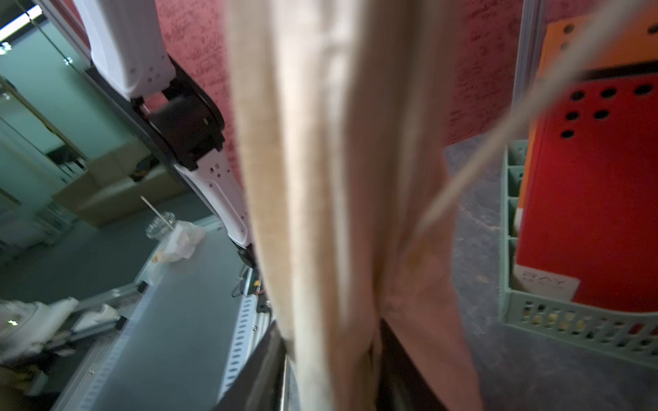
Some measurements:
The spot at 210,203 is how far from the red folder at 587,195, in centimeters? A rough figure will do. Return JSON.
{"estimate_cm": 45}
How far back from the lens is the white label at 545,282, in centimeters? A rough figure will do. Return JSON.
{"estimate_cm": 29}
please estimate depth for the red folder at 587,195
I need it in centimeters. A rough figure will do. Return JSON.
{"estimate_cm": 21}
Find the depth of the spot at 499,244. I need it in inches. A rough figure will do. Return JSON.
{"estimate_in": 17}
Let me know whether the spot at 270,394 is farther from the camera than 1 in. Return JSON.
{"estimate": true}
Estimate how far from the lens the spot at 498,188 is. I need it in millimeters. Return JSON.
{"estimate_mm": 506}
